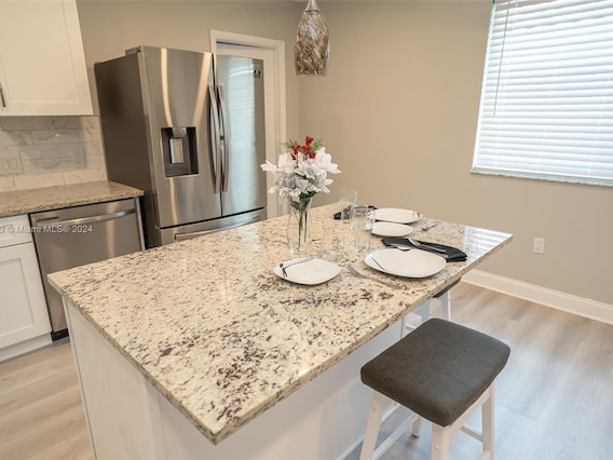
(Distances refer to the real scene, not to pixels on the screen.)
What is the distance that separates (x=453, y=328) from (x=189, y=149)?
2.09 metres

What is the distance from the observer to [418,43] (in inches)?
127

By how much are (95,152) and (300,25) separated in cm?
211

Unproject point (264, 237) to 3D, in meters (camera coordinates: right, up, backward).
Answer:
(-0.19, -0.03, -1.74)

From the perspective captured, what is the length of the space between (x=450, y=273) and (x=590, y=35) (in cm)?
233

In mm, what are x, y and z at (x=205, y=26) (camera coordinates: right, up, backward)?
(-881, 1774, -3270)

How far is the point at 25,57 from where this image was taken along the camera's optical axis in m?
2.23

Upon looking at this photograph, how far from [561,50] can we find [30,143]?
12.3ft

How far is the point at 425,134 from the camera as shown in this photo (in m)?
3.35

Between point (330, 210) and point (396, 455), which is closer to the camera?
point (396, 455)

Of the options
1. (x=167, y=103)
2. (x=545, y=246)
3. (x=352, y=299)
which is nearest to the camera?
(x=352, y=299)

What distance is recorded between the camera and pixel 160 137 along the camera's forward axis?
245cm

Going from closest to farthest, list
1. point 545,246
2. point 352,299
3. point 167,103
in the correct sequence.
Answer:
point 352,299, point 167,103, point 545,246

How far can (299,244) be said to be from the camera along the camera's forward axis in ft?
4.97

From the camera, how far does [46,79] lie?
92.0 inches

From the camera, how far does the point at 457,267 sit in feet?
4.59

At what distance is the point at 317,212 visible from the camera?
2144 millimetres

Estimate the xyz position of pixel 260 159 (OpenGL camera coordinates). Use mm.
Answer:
(-379, 583, -3101)

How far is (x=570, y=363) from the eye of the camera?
7.51 ft

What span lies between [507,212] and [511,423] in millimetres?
1727

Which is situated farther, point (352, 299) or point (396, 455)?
point (396, 455)

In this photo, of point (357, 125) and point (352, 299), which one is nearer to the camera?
point (352, 299)

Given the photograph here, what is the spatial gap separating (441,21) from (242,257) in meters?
2.74
